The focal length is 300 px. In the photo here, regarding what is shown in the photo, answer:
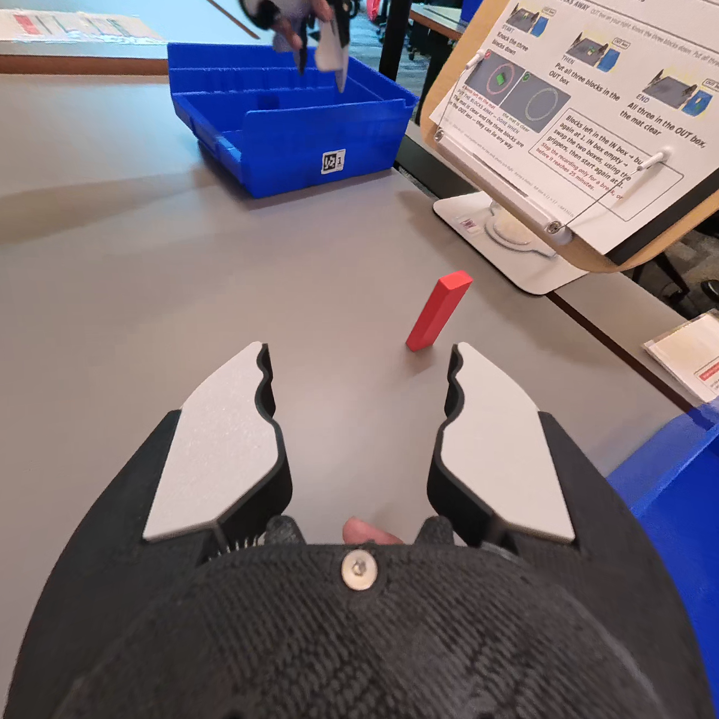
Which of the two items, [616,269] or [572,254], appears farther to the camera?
[572,254]

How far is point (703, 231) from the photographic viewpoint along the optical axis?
1.435 m

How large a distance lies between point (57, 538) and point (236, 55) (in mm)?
617

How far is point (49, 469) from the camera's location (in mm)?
205

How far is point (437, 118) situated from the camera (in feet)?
1.260

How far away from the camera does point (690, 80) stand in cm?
24.7

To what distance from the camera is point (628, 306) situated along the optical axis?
1.405 ft

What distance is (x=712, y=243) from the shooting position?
229.8cm

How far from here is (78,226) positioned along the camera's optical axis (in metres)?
0.330

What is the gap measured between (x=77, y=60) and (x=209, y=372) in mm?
683

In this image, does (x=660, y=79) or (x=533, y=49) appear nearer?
(x=660, y=79)

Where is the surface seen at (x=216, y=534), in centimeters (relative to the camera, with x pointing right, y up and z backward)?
(-2.9, -3.5, -6.0)

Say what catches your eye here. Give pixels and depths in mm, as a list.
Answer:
- upright red rectangular block (437, 311): 265 mm
- smooth grey bench (117, 296): 290 mm
- blue bin (311, 155): 412 mm

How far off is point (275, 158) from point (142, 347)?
28.4cm

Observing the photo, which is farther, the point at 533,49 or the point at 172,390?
the point at 533,49

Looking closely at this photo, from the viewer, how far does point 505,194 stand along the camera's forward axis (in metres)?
0.326

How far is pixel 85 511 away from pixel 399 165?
2.055 ft

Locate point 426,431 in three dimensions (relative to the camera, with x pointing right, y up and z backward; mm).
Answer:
(60, -64, -270)
